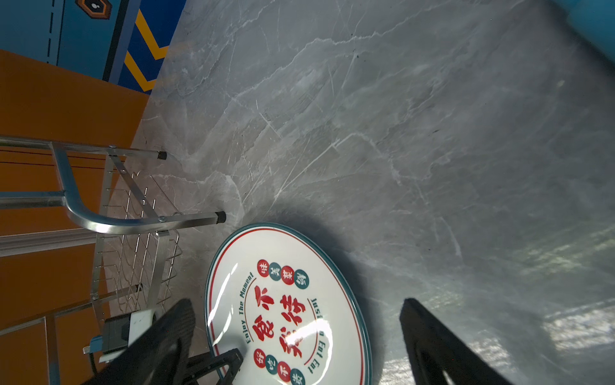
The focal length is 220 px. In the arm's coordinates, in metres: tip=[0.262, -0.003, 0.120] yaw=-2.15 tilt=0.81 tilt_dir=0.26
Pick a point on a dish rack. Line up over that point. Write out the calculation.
Dish rack: at (99, 220)
Going straight down, the gripper lands at: (378, 254)
Offset right in the picture: about -0.236 m
Offset up in the picture: about 0.024 m
Picture right, in the arm's axes = (cos(yaw), sin(yaw)) = (cos(-2.15), sin(-2.15)) = (-0.547, -0.837)
Picture up, in the arm's axes = (-sin(yaw), cos(yaw)) = (0.837, -0.547)
Move = offset right * picture right + offset up * picture up = -0.236 * (-0.547, -0.837) + 0.024 * (0.837, -0.547) = (0.149, 0.184) m
New position = tip + move = (0.262, -0.003) + (0.149, 0.184) = (0.411, 0.181) m
Distance to move = sqrt(0.149^2 + 0.184^2) = 0.237 m
Lined up to begin with (within 0.02 m)? 0.237 >= 0.02, so no
